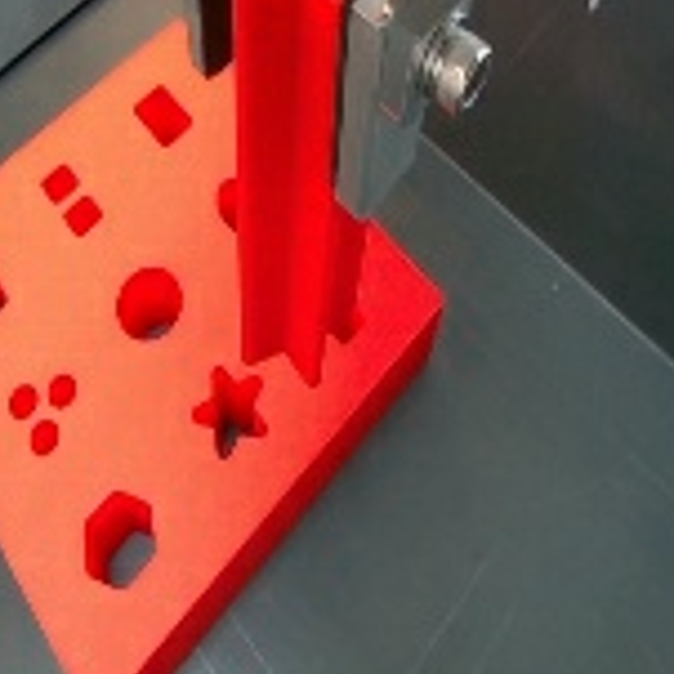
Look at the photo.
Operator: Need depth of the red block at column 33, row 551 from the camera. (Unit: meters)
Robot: Its depth is about 0.316 meters.
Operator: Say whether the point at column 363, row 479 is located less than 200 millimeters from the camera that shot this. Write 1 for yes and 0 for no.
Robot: 0
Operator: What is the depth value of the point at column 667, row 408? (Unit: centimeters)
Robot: Roughly 41.8 centimeters from the viewpoint.
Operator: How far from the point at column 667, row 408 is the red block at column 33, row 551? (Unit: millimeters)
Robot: approx 344 millimeters
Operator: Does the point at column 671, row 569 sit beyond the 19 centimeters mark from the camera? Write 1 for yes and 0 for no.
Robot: 1
